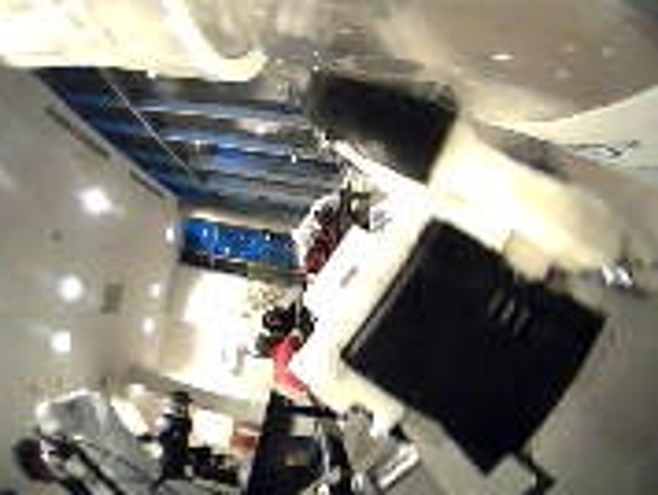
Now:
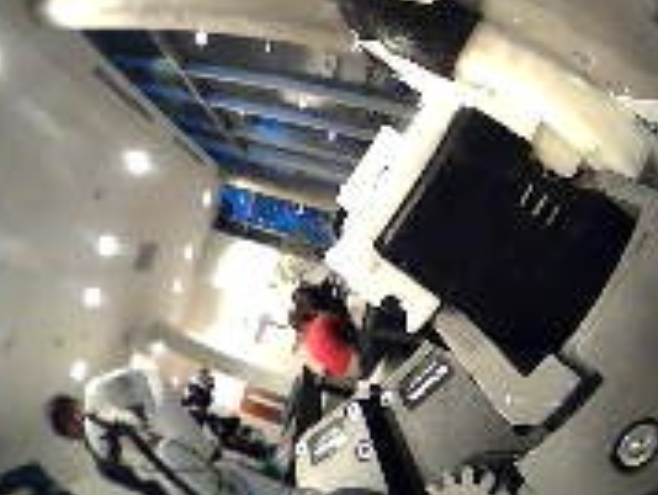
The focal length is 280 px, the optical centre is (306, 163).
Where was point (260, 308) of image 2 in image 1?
[232, 339]
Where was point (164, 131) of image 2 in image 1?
[120, 167]
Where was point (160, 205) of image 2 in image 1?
[124, 243]
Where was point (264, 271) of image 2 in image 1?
[233, 301]
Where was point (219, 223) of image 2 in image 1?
[185, 257]
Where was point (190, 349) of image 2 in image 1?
[166, 387]
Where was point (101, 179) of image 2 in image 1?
[62, 219]
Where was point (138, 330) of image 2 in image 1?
[113, 373]
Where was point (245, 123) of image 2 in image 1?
[202, 154]
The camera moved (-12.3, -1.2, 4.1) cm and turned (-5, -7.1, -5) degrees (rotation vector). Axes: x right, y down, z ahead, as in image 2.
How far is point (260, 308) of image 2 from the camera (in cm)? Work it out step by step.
Same point in image 1: (232, 339)
Lens distortion: too large to triangulate
Depth ≈ 605.2 cm
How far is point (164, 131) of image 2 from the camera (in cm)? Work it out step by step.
Same point in image 1: (120, 167)
Lens distortion: too large to triangulate
Depth ≈ 485.2 cm
